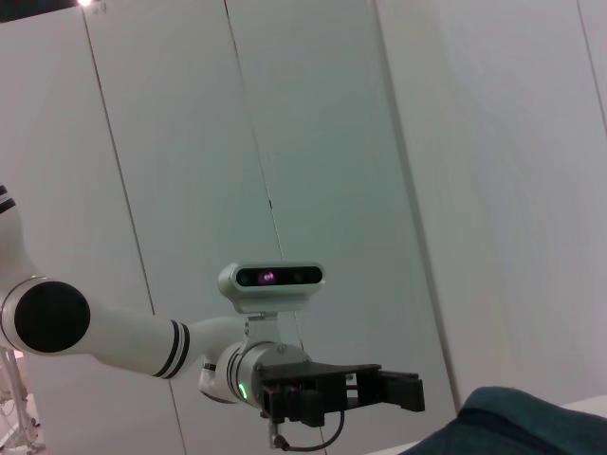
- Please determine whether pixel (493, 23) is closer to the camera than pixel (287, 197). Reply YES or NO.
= YES.
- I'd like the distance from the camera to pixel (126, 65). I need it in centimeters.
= 164
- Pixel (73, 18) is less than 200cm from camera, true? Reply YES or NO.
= YES.
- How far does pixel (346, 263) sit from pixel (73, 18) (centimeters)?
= 103
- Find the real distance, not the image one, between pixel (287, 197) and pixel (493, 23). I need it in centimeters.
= 82
